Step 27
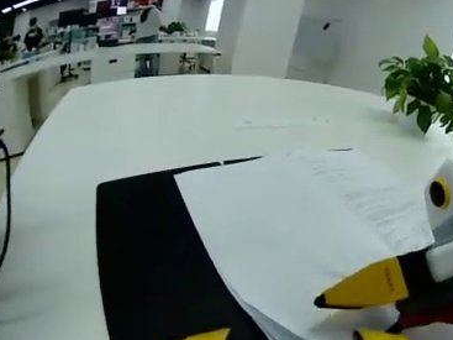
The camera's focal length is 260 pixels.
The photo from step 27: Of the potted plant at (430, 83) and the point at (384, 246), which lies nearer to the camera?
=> the point at (384, 246)
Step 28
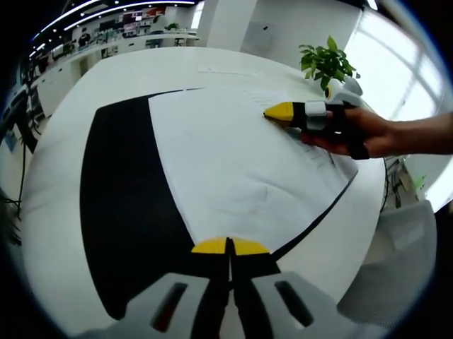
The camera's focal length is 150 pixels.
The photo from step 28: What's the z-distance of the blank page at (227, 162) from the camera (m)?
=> 0.172m
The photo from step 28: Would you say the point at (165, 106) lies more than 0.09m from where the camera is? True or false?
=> true
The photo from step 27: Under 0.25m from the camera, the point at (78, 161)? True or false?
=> false
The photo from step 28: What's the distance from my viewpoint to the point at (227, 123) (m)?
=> 0.216m
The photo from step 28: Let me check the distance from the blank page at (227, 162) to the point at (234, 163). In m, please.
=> 0.009m
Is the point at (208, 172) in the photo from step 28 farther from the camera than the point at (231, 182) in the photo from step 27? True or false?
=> false
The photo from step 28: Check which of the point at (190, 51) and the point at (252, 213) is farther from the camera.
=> the point at (190, 51)
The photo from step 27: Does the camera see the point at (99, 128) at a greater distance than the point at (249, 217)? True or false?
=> true
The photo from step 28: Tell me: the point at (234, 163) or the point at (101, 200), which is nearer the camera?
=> the point at (101, 200)
